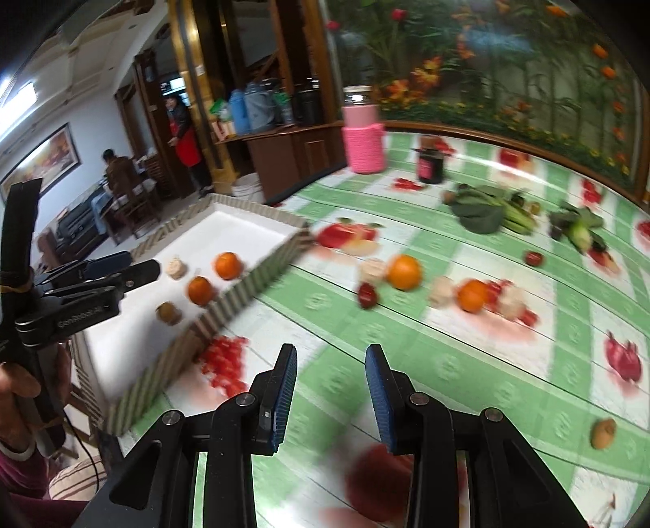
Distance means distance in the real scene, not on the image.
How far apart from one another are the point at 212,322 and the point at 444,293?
216mm

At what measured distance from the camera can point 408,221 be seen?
1.069ft

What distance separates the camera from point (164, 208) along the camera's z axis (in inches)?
117.02

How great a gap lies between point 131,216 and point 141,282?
3.54 m

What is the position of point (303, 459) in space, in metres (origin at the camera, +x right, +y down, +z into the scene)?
(-0.016, 0.117, 0.143)

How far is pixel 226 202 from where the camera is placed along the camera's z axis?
1.227 feet

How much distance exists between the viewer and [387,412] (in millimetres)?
74

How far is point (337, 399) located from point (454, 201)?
0.33m

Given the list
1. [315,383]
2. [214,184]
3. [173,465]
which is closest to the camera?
[173,465]

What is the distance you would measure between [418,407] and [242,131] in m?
1.89

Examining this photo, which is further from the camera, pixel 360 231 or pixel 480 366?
pixel 360 231

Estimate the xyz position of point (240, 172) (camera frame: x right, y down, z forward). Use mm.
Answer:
(-746, -1009, 1912)

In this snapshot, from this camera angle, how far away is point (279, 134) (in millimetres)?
1276

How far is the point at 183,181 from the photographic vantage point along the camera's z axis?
3.03 m

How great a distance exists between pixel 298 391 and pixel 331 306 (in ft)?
0.29

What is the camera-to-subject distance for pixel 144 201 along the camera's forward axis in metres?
2.44

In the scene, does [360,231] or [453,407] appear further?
[360,231]

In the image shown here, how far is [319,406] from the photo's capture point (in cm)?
17.0

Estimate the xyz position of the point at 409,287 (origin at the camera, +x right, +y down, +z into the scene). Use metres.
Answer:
(0.079, -0.002, 0.230)

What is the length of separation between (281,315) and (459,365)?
0.17 m

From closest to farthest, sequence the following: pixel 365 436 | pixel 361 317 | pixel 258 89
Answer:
pixel 365 436 < pixel 361 317 < pixel 258 89

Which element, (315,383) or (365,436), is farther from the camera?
(315,383)

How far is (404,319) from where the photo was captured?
0.22 metres
